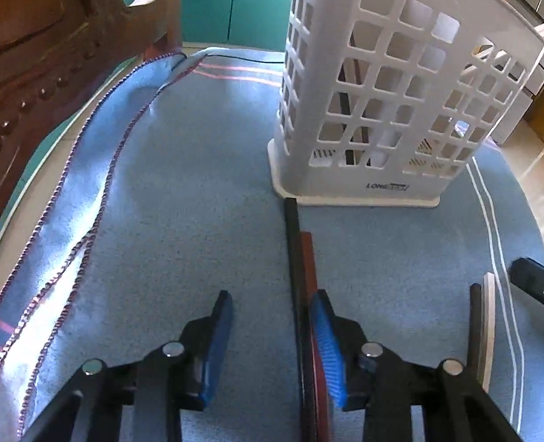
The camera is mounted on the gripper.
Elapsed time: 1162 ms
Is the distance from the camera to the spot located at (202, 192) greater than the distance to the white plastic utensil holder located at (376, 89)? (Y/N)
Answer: Y
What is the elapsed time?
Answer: The elapsed time is 1162 ms.
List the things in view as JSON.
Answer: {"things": ["white plastic basket", "thin black stick", "thin reddish-brown stick", "short black stick", "short pale stick", "blue-grey surface", "twisted cord", "carved brown wood", "black gripper fingers"]}
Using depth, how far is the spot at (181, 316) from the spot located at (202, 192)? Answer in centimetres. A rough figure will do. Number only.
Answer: 7
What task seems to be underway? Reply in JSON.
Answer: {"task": "handling thin sticks near a white basket"}
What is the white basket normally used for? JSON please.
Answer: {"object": "white basket", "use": "holding and storing small items"}
